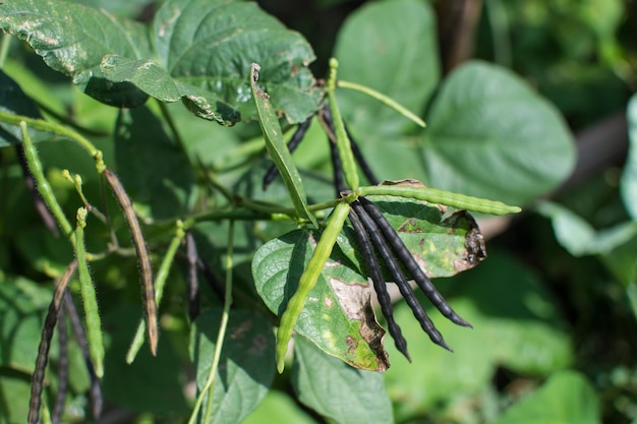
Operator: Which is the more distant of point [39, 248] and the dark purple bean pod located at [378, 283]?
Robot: point [39, 248]
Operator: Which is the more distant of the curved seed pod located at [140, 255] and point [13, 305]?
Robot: point [13, 305]
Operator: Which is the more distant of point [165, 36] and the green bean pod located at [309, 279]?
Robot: point [165, 36]
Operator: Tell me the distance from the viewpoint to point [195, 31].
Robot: approx. 0.457 meters
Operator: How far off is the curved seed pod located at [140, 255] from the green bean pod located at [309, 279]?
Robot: approx. 0.079 meters
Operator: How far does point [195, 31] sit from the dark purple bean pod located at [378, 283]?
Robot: approx. 0.156 meters
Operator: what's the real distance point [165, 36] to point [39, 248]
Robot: approx. 0.164 meters
